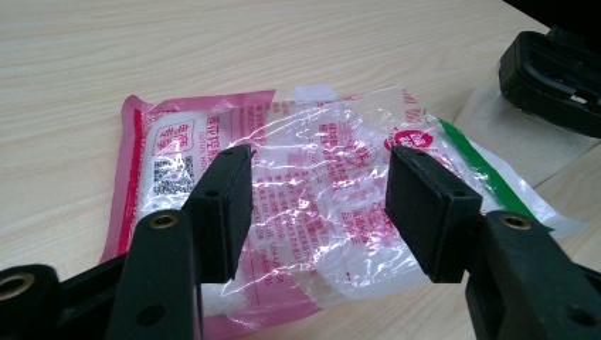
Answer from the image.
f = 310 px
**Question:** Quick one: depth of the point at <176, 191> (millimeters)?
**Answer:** 164

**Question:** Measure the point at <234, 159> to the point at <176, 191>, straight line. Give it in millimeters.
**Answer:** 83

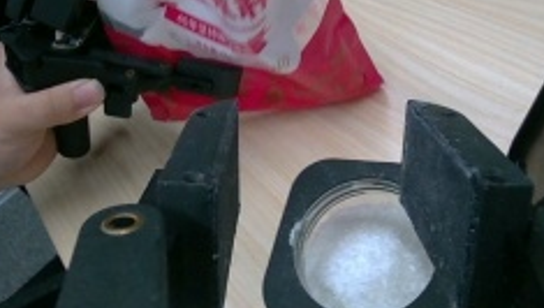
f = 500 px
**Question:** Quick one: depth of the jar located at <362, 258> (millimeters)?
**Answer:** 215

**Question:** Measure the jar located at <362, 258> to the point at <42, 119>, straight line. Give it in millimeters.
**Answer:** 197

